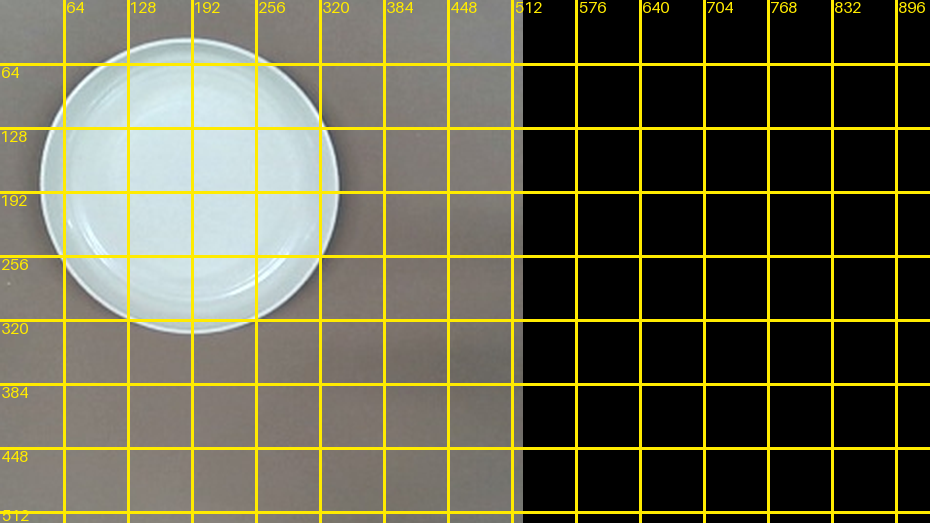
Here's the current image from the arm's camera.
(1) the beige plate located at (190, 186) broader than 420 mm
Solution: No
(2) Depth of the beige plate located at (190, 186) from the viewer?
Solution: Roughly 523 mm
